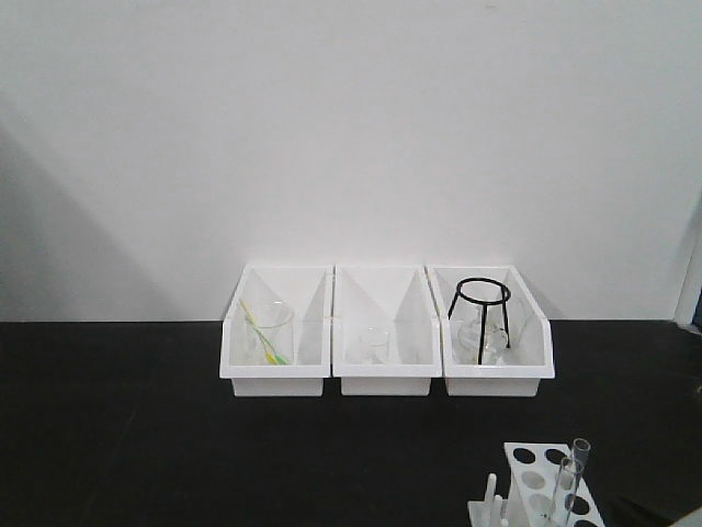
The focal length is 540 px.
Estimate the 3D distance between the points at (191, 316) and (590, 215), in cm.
72.3
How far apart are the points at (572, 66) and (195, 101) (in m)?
0.57
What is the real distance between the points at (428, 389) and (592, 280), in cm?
39.6
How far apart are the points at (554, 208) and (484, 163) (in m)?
0.15
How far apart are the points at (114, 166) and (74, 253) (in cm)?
18.0
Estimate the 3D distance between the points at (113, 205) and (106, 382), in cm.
28.9
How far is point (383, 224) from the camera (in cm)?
91.5
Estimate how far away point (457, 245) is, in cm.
92.5
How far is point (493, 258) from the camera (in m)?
0.94
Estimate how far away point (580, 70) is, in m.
0.82
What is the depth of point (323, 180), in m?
0.88
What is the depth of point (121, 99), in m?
0.83
